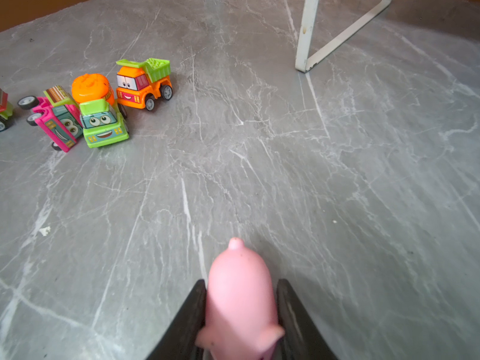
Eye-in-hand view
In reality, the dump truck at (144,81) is 45 mm wide.
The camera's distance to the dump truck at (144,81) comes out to 169 mm.
